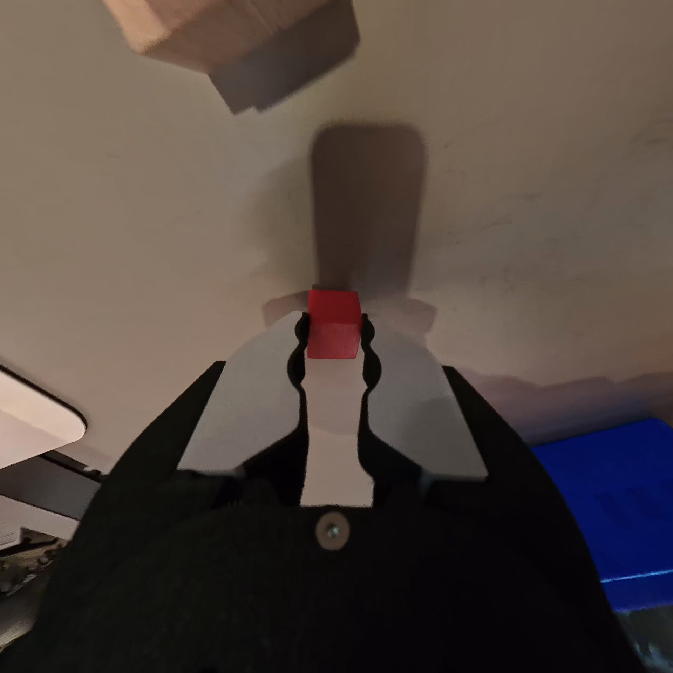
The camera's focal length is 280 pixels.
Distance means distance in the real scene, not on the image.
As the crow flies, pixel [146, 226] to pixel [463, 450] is 15.3 centimeters.
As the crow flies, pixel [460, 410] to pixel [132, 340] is 18.2 centimeters.
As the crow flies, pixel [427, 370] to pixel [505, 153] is 10.2 centimeters.
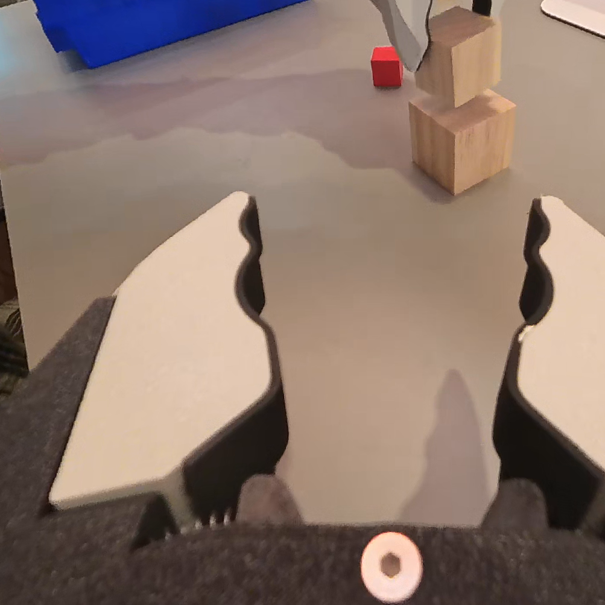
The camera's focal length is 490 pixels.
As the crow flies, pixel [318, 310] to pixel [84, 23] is 40.9 centimeters.
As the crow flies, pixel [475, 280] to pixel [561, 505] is 21.4 centimeters.
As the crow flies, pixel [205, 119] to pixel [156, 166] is 6.7 centimeters.
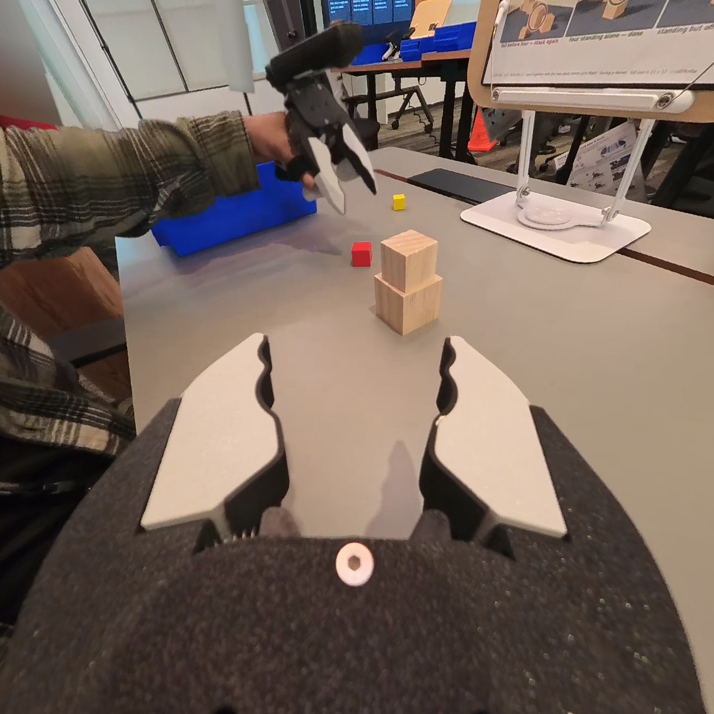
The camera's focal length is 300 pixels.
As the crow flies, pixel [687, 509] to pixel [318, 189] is 45.0 centimeters.
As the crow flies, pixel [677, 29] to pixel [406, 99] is 491.0 centimeters.
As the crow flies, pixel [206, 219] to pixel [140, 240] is 19.1 centimeters.
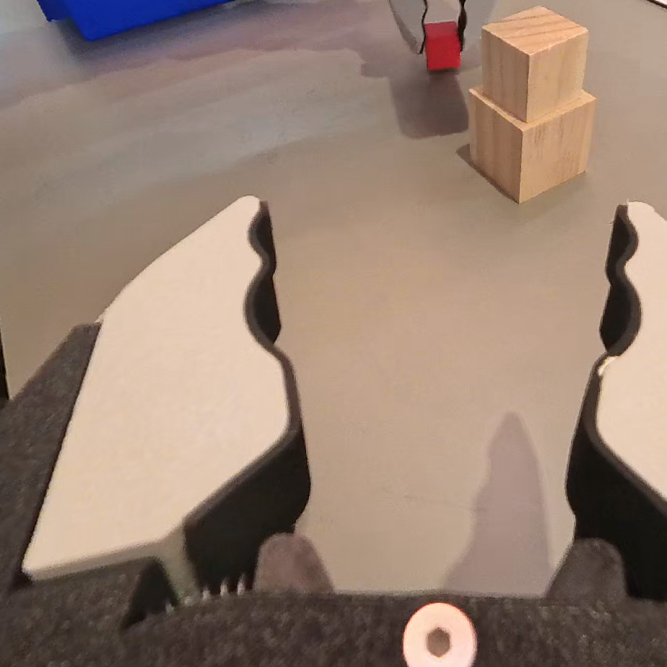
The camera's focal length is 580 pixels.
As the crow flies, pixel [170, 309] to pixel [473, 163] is 28.0 centimeters.
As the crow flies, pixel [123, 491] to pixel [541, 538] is 18.0 centimeters.
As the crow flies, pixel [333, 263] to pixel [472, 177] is 10.1 centimeters.
